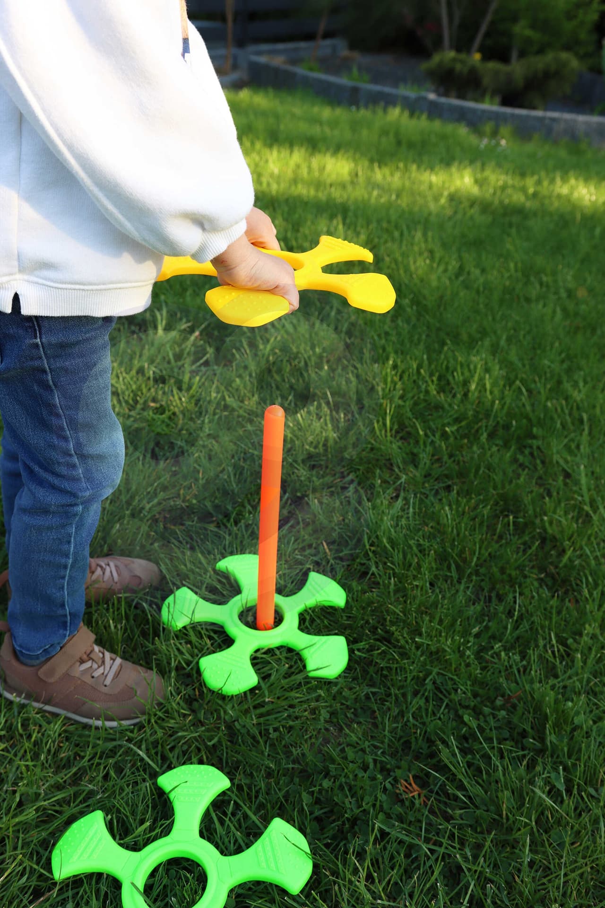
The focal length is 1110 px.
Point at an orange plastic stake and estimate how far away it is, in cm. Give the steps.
Location: (269, 516)
Edge pixels: (264, 628), (275, 407)
Apparent size = sqrt((275 - 264)^2 + (628 - 407)^2) = 221 px
Real size: about 23.6 cm
Depth = focal length * real size / apparent size = 1110 * 23.6 / 221 = 118.5 cm
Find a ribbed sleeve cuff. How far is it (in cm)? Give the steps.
Location: (219, 241)
Edge pixels: (193, 259), (246, 222)
Apparent size = sqrt((246 - 193)^2 + (259 - 222)^2) = 65 px
Real size: about 5.5 cm
Depth = focal length * real size / apparent size = 1110 * 5.5 / 65 = 93.9 cm
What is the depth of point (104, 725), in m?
1.127
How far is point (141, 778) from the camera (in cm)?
109.2
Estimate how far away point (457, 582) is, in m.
1.309
